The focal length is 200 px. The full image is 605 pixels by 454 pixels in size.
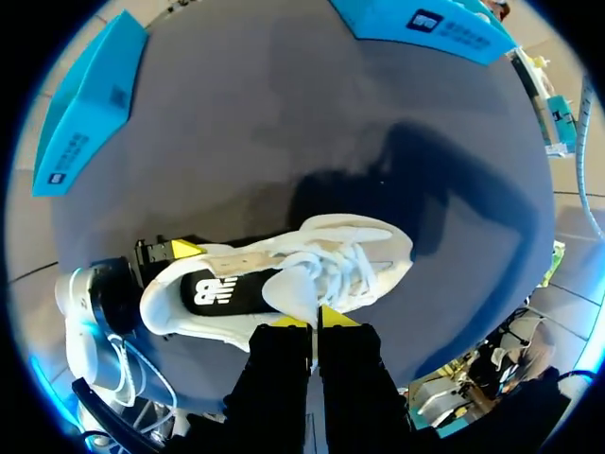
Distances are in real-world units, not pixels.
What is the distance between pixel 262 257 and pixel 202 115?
0.22 metres

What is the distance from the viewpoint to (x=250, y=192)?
0.23 meters

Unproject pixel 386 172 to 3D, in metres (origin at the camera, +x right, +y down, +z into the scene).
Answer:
(0.088, -0.076, 0.233)

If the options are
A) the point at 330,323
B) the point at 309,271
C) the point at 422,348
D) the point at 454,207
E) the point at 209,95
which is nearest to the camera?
the point at 330,323

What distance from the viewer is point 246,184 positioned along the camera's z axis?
22.3cm

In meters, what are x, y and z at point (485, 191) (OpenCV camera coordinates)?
(0.294, -0.071, 0.248)

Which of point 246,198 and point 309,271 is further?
point 246,198

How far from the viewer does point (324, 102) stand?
0.21 metres

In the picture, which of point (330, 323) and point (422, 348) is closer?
point (330, 323)

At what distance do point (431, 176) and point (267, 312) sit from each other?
0.900 ft

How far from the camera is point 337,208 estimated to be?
0.768 feet

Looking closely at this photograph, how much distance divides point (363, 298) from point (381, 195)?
136 mm

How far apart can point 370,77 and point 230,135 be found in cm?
20.9

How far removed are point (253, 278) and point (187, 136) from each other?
0.687 feet

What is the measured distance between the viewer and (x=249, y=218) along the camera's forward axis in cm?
22.9

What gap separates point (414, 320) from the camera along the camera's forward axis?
26.5cm

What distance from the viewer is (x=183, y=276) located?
0.19m

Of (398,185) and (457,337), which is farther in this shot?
(457,337)

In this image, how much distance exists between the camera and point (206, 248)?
0.22 m

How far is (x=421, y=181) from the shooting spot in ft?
0.78

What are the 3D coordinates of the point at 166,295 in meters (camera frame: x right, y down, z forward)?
(-0.155, 0.065, 0.156)

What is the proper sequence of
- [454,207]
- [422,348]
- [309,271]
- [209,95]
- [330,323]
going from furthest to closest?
[422,348], [454,207], [209,95], [309,271], [330,323]

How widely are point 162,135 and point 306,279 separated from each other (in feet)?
0.95
